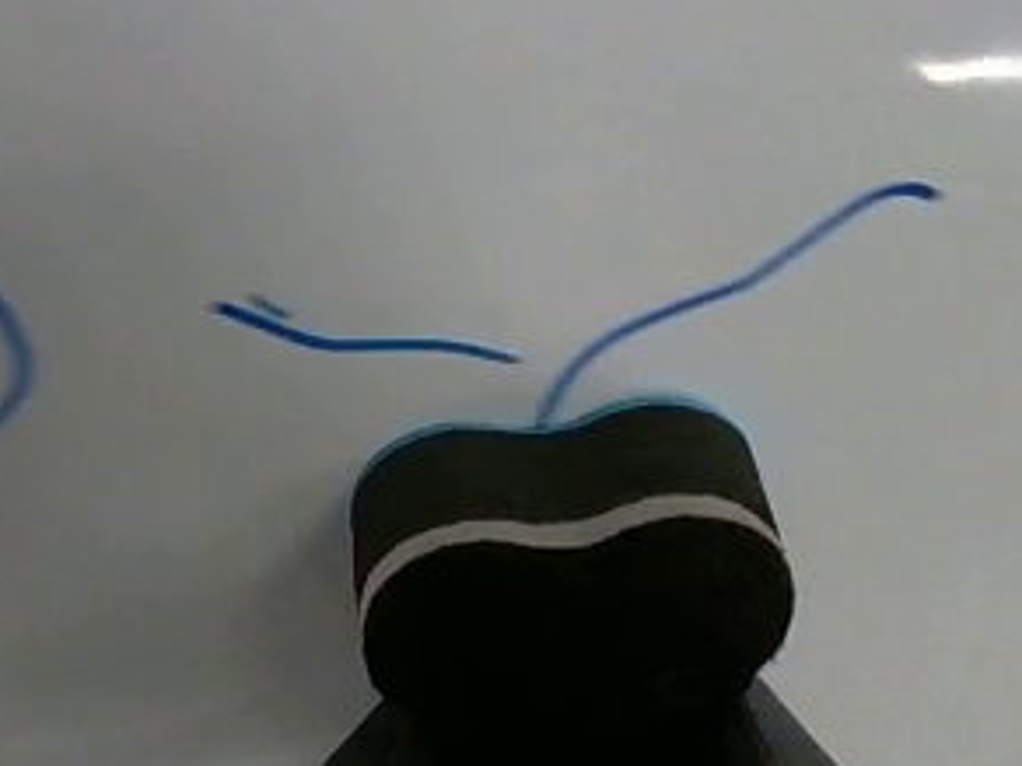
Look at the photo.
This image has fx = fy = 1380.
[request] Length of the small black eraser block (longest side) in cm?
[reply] 3.9 centimeters
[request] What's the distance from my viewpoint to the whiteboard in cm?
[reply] 10.1 centimeters
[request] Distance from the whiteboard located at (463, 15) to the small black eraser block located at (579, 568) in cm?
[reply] 4.8 centimeters
